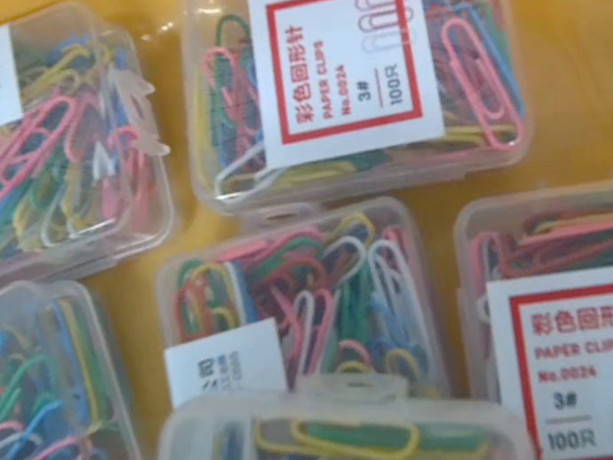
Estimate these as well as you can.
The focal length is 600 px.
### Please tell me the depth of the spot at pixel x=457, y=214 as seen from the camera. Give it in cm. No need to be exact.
12 centimetres.

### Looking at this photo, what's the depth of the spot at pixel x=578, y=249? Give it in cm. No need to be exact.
10 centimetres.

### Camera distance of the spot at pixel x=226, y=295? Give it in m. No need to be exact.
0.12 metres.

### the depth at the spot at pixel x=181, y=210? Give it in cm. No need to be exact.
14 centimetres.

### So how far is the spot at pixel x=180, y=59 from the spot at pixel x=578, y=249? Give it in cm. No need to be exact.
9 centimetres.

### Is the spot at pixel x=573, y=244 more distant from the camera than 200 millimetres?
No.

